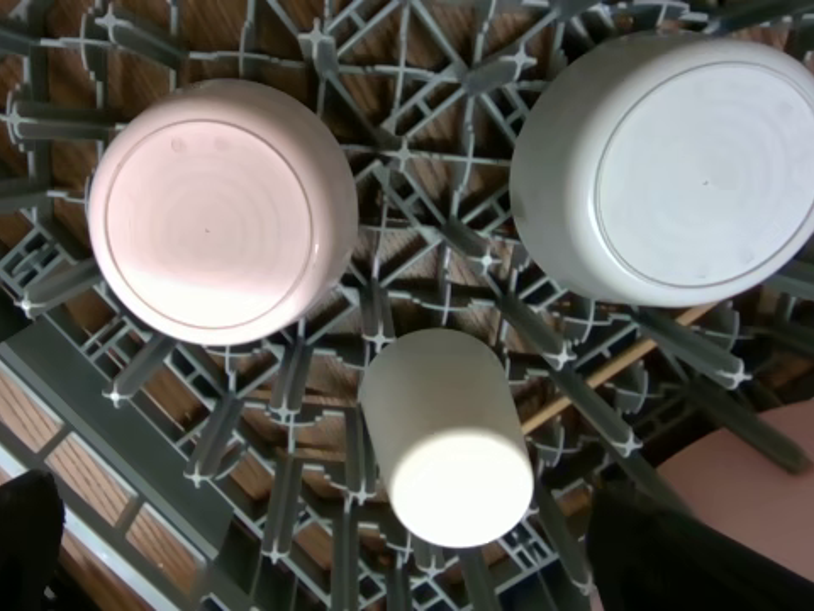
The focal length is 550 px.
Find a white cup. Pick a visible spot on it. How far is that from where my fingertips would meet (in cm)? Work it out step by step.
Where the fingertips would meet: pixel (322, 502), depth ≈ 9.5 cm
White cup: pixel (436, 401), depth ≈ 22.4 cm
Forward = object depth − fingertip depth = 22.4 − 9.5 = 12.9 cm
Right of the fingertips ≈ 4.5 cm
Down from the fingertips ≈ 0.5 cm
Total distance = √(forward² + right² + down²) = √(12.9² + 4.5² + 0.5²) = 13.7 cm
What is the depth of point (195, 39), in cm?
27.0
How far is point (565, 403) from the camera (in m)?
0.298
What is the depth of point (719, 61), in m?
0.188
